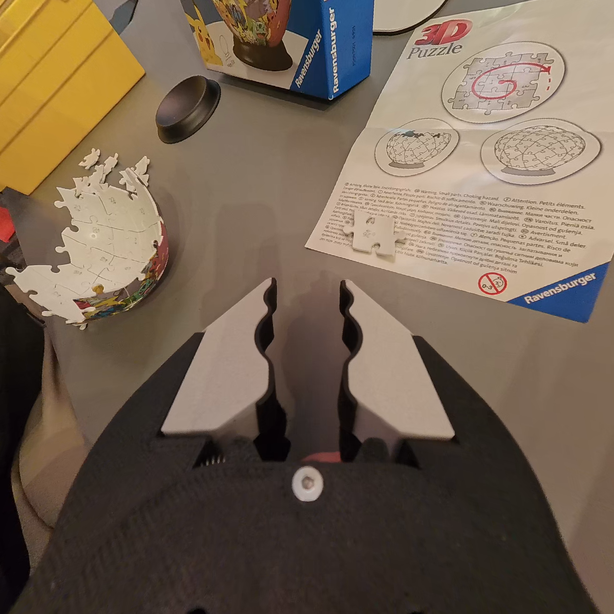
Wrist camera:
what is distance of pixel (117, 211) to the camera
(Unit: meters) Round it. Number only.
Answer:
0.23
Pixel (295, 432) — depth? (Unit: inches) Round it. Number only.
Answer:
6
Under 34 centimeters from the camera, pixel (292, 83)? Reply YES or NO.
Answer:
YES
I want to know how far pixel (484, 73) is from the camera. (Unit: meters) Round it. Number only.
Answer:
0.17
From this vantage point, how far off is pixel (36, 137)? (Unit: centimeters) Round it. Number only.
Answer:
36
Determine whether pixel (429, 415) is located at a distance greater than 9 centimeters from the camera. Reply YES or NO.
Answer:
NO
